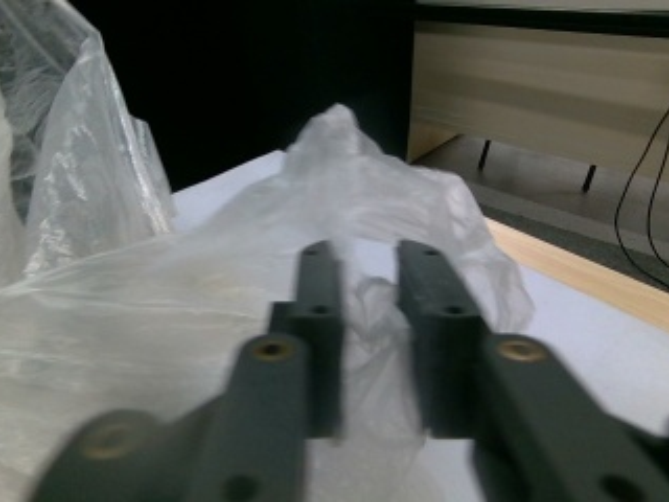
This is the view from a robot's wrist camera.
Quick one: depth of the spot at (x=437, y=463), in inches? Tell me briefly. 11.1 inches from the camera.
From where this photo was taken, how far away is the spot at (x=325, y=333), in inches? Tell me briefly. Approximately 3.1 inches.
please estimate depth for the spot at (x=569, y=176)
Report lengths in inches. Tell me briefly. 73.4 inches from the camera.
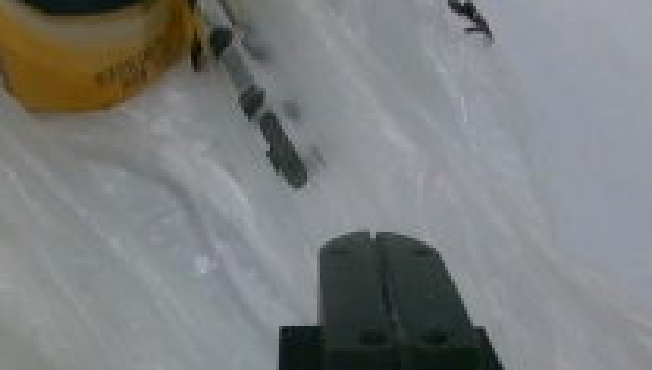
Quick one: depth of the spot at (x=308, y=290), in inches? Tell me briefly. 6.6 inches from the camera.
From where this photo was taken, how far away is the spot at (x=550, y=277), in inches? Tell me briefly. Approximately 6.9 inches.
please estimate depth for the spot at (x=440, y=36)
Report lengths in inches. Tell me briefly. 8.2 inches from the camera.
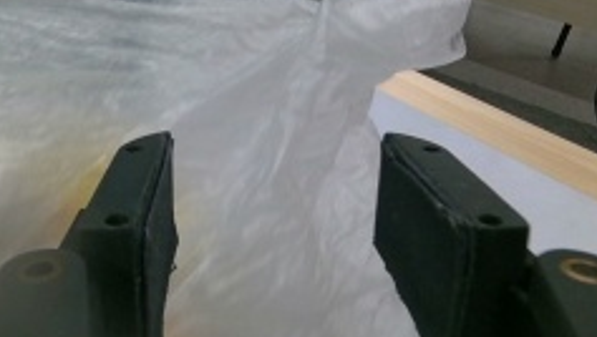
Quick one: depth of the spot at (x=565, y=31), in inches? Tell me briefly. 74.3 inches from the camera.
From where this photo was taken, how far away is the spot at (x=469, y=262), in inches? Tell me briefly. Approximately 2.9 inches.
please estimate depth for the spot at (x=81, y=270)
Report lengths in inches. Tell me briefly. 2.6 inches from the camera.
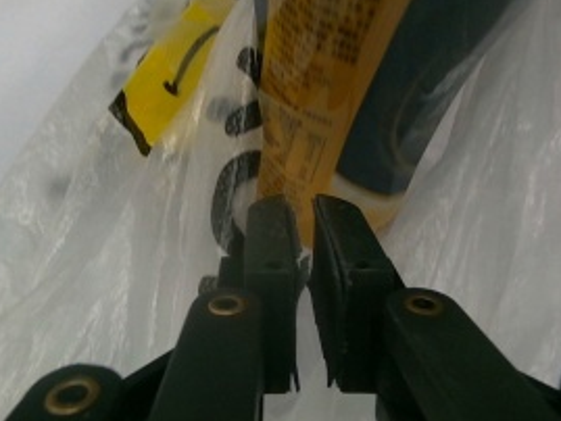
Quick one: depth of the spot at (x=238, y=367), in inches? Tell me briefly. 2.3 inches from the camera.
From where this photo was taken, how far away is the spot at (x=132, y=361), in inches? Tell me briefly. Approximately 4.9 inches.
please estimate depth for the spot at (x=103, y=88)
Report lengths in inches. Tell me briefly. 7.1 inches from the camera.
